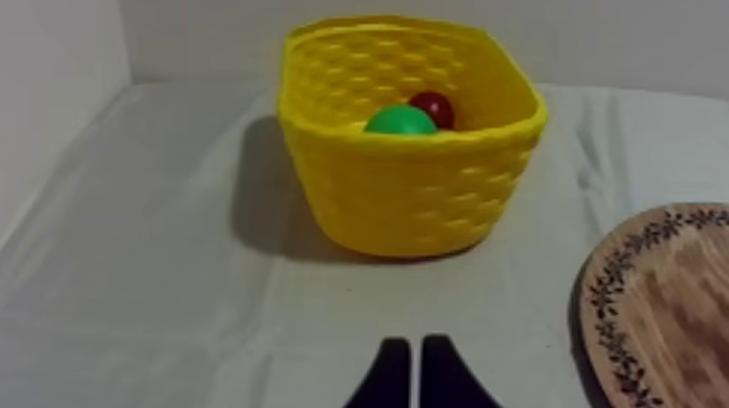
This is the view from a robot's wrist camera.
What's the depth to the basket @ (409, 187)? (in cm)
38.3 centimetres
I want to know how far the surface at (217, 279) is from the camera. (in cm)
42.0 centimetres
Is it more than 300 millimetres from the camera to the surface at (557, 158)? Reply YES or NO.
YES
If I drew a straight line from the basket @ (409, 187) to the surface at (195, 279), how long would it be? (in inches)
6.9 inches
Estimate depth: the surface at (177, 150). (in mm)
570 millimetres
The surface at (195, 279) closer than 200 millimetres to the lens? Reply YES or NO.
NO
